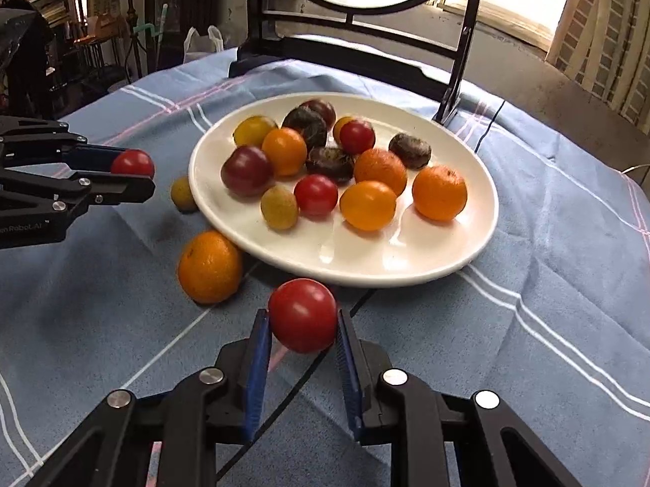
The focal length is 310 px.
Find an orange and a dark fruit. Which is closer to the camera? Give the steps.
Orange: pixel (211, 267), depth ≈ 16.5 cm
Dark fruit: pixel (247, 171), depth ≈ 21.4 cm
Compare the depths: 16.5 < 21.4
Closer: orange
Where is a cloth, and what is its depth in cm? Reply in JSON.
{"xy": [562, 319], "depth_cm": 17.9}
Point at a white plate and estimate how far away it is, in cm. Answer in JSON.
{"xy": [411, 251], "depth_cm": 20.9}
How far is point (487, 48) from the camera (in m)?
0.737
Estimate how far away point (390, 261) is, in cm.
20.1
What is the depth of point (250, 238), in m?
0.204
